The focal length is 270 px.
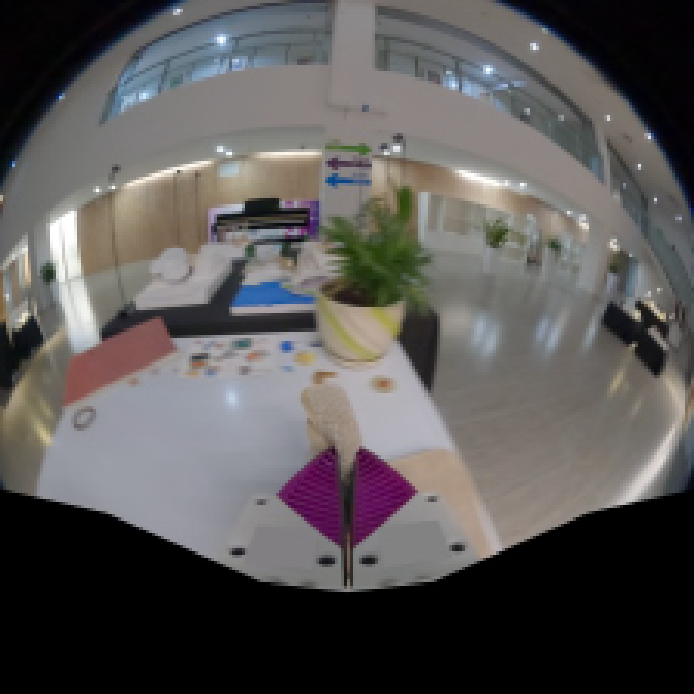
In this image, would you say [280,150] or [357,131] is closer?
[357,131]

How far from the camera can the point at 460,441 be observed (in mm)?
1387

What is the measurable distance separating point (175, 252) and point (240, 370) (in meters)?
0.745

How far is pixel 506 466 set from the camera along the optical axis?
120.5cm

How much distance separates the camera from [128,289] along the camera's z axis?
3275 mm

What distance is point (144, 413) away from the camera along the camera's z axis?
389 mm

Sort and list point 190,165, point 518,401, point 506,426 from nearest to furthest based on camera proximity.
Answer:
point 506,426 < point 518,401 < point 190,165

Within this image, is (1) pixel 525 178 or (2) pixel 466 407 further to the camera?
(1) pixel 525 178

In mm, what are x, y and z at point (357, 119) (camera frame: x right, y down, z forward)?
(133, -2912, 2546)

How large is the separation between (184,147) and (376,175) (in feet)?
12.661

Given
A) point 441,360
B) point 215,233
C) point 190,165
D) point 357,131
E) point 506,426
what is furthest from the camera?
point 190,165

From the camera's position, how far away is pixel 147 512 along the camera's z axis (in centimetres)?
23.2

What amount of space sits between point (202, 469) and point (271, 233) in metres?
3.637

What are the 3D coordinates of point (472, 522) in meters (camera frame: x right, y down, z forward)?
(0.156, 0.219, 0.256)

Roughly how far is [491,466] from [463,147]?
13.204 feet

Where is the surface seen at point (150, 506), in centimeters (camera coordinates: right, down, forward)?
(-27.4, 22.3, 24.3)

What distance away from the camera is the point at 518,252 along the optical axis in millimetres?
5738

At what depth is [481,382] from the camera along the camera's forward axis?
6.101ft

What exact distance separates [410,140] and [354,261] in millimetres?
4040

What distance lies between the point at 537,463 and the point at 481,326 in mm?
1751

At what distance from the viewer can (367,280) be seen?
46.2 cm

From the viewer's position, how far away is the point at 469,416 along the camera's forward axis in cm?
155.9
